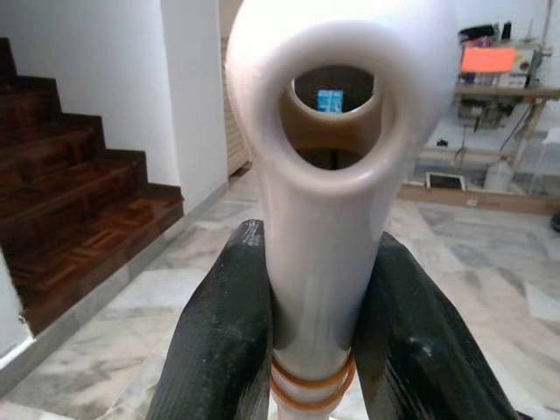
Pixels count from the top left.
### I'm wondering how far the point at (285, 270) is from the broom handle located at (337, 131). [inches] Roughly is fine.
1 inch

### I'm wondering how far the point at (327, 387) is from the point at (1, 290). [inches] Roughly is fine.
43 inches

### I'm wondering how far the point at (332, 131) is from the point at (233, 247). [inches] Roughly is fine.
2 inches

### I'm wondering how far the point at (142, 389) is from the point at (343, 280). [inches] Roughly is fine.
42 inches

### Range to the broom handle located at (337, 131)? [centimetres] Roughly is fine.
6 centimetres

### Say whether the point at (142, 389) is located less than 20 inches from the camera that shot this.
no

